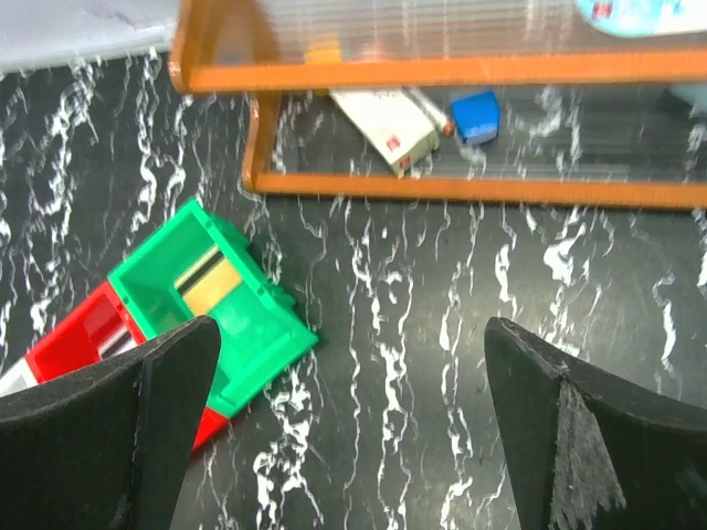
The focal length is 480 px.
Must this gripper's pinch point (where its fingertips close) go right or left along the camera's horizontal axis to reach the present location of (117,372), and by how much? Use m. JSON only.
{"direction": "left", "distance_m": 0.045}

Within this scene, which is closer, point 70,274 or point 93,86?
point 70,274

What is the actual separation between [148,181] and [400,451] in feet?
1.413

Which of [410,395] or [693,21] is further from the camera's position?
[410,395]

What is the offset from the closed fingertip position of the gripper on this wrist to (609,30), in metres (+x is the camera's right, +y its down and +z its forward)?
(0.177, -0.180, 0.171)

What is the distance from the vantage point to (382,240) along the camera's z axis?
19.67 inches

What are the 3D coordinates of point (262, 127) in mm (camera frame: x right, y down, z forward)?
(-99, -150, 527)

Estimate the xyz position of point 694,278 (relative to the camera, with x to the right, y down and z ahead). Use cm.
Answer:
(30.5, 1.2, 41.2)

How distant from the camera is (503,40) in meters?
0.370

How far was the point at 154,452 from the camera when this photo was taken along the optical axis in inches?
4.18

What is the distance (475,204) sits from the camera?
1.575 ft

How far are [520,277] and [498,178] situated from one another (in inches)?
4.05

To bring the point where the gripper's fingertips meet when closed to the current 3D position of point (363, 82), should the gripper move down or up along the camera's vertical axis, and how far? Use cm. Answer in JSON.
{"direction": "up", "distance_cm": 15.6}

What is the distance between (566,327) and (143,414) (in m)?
0.412

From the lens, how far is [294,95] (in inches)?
22.06

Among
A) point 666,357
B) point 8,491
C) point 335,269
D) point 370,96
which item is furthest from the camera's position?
point 335,269

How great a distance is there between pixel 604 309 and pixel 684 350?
73mm

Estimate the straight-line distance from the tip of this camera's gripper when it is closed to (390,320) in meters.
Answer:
0.336

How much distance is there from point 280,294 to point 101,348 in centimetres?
21.6

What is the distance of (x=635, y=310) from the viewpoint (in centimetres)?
42.1

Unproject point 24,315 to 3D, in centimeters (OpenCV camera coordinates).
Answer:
(-40.8, 6.3, 60.7)

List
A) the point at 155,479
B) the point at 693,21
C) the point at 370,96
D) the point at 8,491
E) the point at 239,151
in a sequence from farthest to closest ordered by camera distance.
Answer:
the point at 239,151, the point at 370,96, the point at 693,21, the point at 155,479, the point at 8,491

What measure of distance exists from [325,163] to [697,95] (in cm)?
36.0

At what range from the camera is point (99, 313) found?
500 millimetres

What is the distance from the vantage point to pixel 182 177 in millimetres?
582

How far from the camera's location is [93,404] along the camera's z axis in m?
0.084

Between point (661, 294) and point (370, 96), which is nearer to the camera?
point (661, 294)
